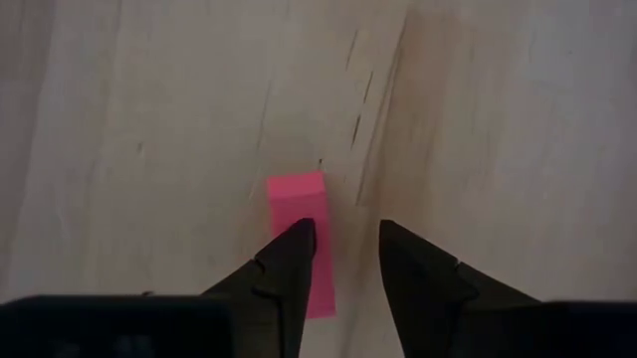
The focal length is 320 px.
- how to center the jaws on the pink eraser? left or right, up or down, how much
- Left by 1.7 cm, then up by 1.7 cm.
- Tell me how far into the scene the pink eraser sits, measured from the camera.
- 9.9 cm.
